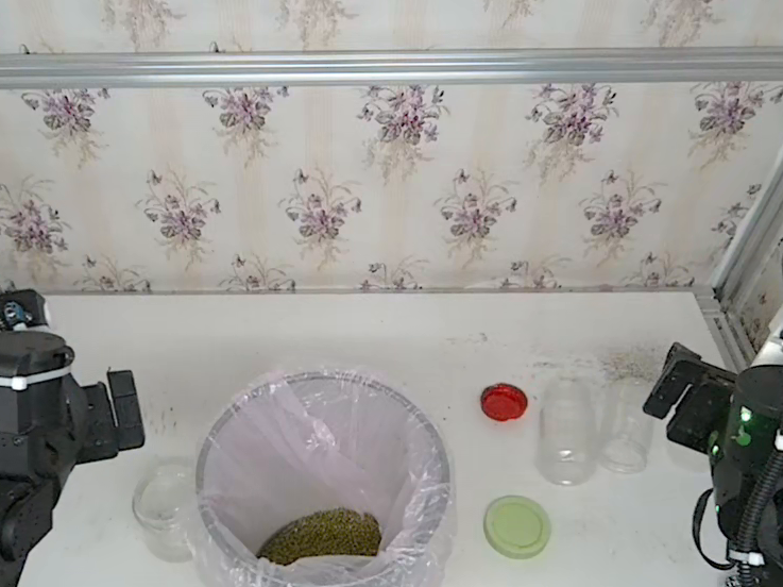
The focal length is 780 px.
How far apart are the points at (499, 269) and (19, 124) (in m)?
0.74
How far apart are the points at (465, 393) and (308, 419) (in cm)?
36.7
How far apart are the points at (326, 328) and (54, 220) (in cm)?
43.9
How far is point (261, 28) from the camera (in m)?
0.96
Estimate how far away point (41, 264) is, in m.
1.22
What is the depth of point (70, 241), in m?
1.19
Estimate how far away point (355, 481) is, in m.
0.86
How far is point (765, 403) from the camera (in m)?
0.50
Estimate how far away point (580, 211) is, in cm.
117.9
